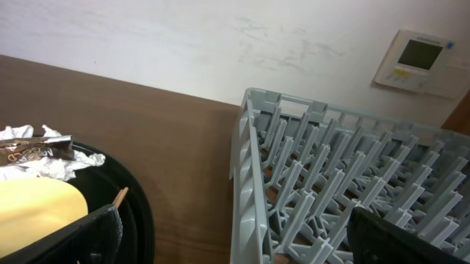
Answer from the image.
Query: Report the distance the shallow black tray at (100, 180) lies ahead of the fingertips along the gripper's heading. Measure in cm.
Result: about 18.0 centimetres
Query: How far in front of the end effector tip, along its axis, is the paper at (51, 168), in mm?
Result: about 174 millimetres
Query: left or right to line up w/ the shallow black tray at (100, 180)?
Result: left
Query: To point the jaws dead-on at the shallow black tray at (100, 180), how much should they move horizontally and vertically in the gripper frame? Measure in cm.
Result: left 17.4 centimetres / down 11.5 centimetres
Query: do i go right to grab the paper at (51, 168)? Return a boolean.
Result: false
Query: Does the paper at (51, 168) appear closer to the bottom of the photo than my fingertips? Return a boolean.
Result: false
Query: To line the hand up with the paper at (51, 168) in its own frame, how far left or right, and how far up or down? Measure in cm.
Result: left 22.6 centimetres / down 9.2 centimetres
